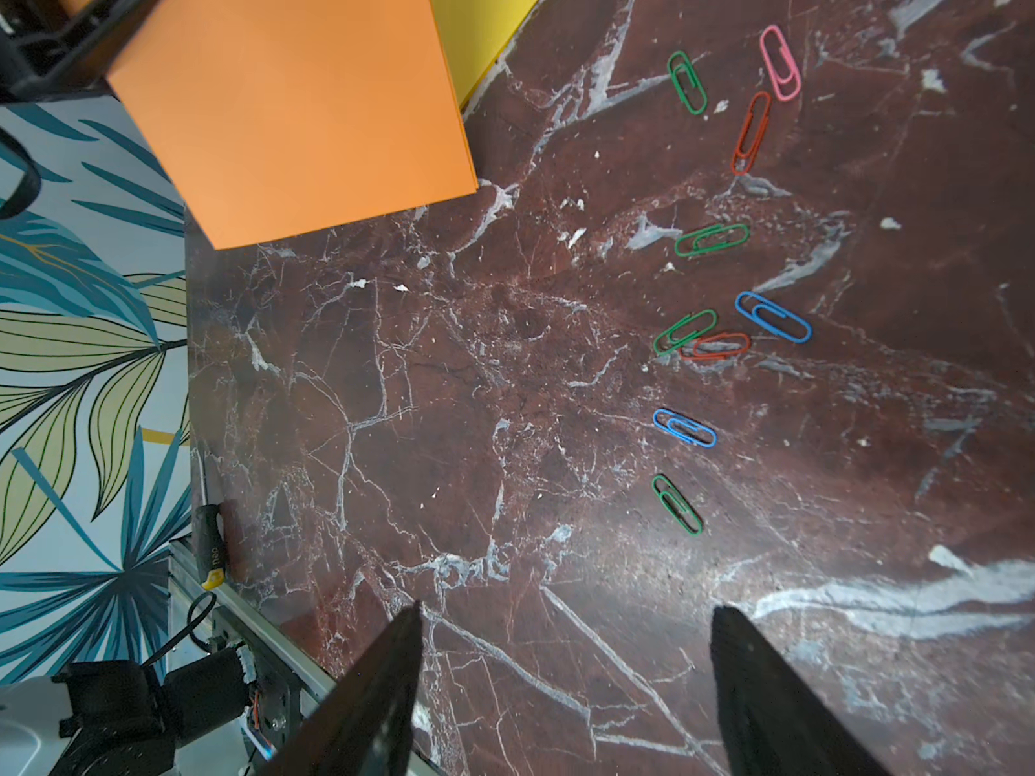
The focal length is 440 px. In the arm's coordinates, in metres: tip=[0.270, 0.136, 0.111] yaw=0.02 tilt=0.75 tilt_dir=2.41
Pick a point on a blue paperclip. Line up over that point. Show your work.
Blue paperclip: pixel (775, 308)
Where the gripper would land: (707, 519)
Error right in the image: about 0.027 m
Error up in the image: about 0.078 m
Image right, in the arm's axes = (cos(yaw), sin(yaw)) = (cos(0.02), sin(0.02)) = (1.000, 0.020)
Image up, in the arm's axes = (-sin(yaw), cos(yaw)) = (-0.020, 1.000)
Move = error right * image right + error up * image up = 0.027 * (1.000, 0.020) + 0.078 * (-0.020, 1.000) = (0.025, 0.079) m
New position = tip + move = (0.270, 0.136) + (0.025, 0.079) = (0.295, 0.215) m
Length of the move = sqrt(0.025^2 + 0.079^2) = 0.083 m
Lined up before moving (within 0.02 m)? 0.083 >= 0.02, so no
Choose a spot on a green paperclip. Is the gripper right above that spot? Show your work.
Green paperclip: pixel (685, 63)
Where the gripper would land: (707, 519)
Error right in the image: about -0.007 m
Error up in the image: about 0.176 m
Image right, in the arm's axes = (cos(yaw), sin(yaw)) = (cos(0.02), sin(0.02)) = (1.000, 0.020)
Image up, in the arm's axes = (-sin(yaw), cos(yaw)) = (-0.020, 1.000)
Move = error right * image right + error up * image up = -0.007 * (1.000, 0.020) + 0.176 * (-0.020, 1.000) = (-0.011, 0.176) m
New position = tip + move = (0.270, 0.136) + (-0.011, 0.176) = (0.259, 0.312) m
Length of the move = sqrt((-0.011)^2 + 0.176^2) = 0.176 m
Lined up (within 0.02 m)? 0.176 >= 0.02, so no
